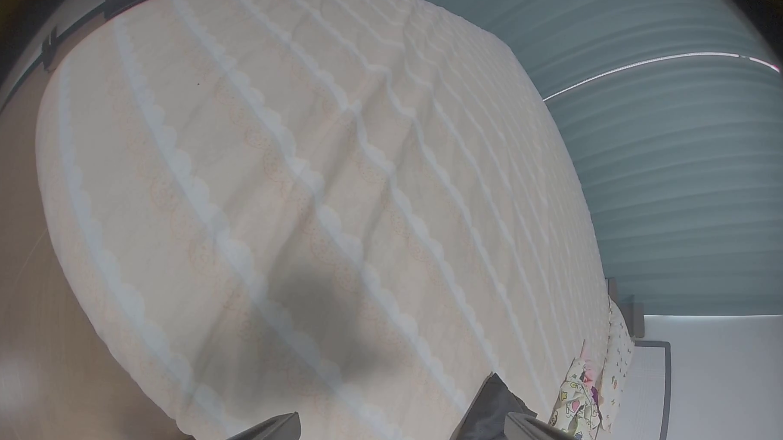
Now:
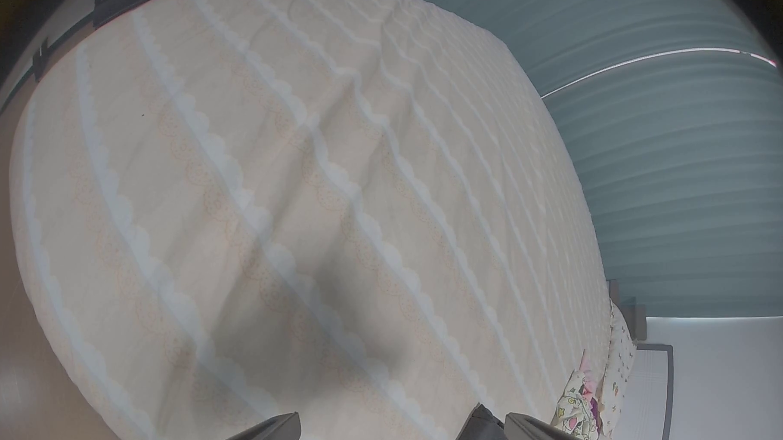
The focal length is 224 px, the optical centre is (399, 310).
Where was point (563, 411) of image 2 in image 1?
[566, 395]
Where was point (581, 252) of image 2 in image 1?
[581, 246]
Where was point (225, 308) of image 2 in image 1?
[279, 255]
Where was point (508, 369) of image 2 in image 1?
[516, 343]
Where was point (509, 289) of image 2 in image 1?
[516, 269]
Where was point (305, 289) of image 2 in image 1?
[350, 246]
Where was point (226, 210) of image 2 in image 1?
[283, 172]
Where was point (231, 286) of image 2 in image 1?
[286, 237]
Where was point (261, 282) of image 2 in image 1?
[312, 236]
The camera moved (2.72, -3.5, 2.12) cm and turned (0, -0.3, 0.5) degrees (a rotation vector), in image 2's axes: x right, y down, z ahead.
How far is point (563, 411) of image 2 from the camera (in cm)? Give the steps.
Same point in image 1: (566, 395)
Lens distortion: too large to triangulate
Estimated depth ≈ 42.7 cm
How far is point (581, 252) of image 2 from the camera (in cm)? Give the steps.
Same point in image 1: (581, 246)
Lens distortion: too large to triangulate
Estimated depth ≈ 62.4 cm
